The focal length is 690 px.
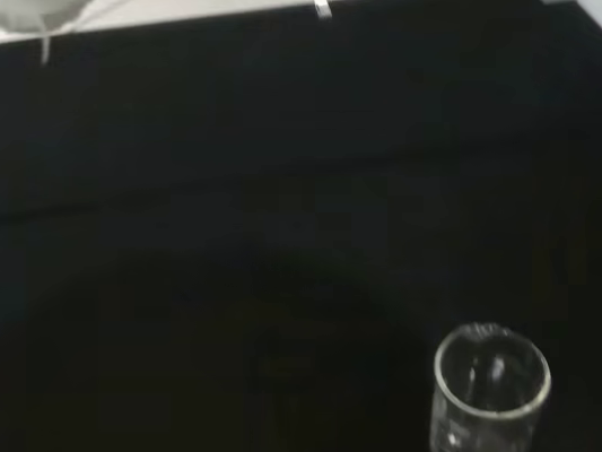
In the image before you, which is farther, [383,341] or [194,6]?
[194,6]

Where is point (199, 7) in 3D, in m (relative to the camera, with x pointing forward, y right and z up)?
(2.403, -0.349, 0.753)

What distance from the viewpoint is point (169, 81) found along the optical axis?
0.832m

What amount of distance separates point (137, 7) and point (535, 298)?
2148 mm

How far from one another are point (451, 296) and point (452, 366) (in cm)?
14.0

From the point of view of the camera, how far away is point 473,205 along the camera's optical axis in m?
0.665

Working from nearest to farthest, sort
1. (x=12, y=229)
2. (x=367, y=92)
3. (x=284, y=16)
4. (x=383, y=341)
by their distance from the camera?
(x=383, y=341) < (x=12, y=229) < (x=367, y=92) < (x=284, y=16)

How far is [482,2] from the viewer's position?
937 mm

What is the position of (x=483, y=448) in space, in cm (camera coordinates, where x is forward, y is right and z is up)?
(42.8, 11.4, -13.8)

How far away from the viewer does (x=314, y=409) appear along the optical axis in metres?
0.517

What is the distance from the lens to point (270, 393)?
52.8cm

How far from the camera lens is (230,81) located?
0.828 metres

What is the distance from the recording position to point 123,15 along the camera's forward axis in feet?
7.830

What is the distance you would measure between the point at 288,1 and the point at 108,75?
1.689m

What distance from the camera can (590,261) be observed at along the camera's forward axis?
23.96 inches

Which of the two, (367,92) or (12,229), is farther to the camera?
(367,92)

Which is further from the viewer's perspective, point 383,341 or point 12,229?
point 12,229

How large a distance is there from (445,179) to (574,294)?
17.4 centimetres

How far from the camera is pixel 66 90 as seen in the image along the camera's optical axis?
82.4cm

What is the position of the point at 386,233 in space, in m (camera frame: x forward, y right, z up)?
(0.643, 0.080, -0.007)

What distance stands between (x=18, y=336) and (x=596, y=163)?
22.37 inches

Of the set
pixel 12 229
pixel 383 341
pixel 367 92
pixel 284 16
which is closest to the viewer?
pixel 383 341

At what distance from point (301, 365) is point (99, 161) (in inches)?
13.13
